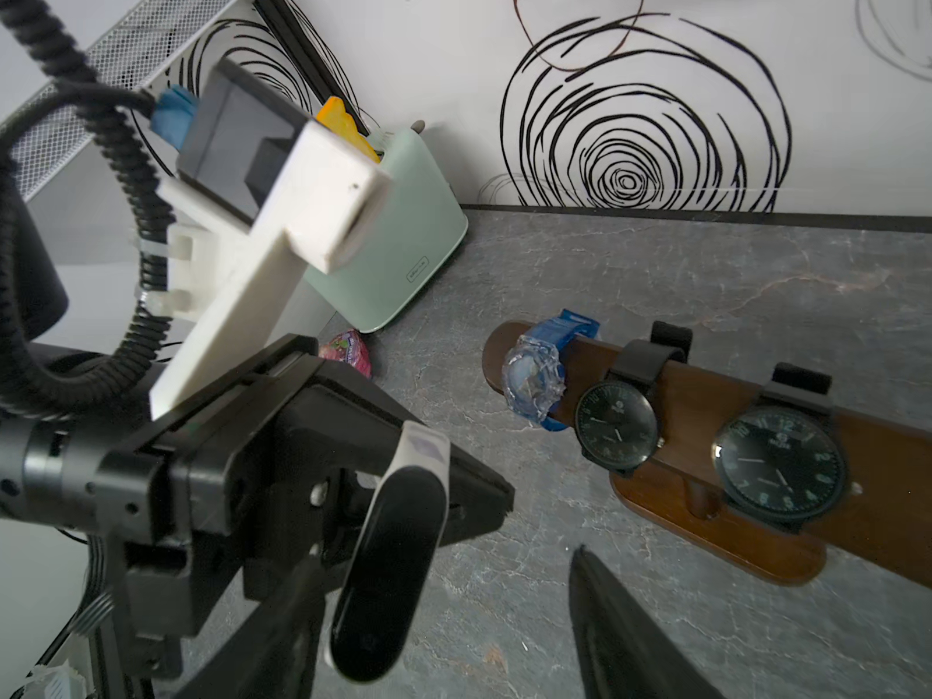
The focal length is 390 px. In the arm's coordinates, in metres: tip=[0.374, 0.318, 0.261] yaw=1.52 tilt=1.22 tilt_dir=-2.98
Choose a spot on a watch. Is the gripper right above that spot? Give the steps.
Watch: pixel (389, 557)
Spot straight below the gripper: (630, 656)
Error right in the picture ≈ -0.010 m
Error up in the picture ≈ 0.002 m
Picture right, in the arm's axes = (cos(yaw), sin(yaw)) = (cos(1.52), sin(1.52)) = (0.051, 0.999)
Picture up, in the arm's axes = (-sin(yaw), cos(yaw)) = (-0.999, 0.051)
Move = error right × picture right + error up × picture up = -0.010 × (0.051, 0.999) + 0.002 × (-0.999, 0.051) = (-0.003, -0.010) m
Goal = tip + move = (0.374, 0.318) + (-0.003, -0.010) = (0.371, 0.308) m
Length of the move = √((-0.003)² + (-0.010)²) = 0.010 m
Lined up (within 0.02 m)? 0.010 < 0.02, so yes
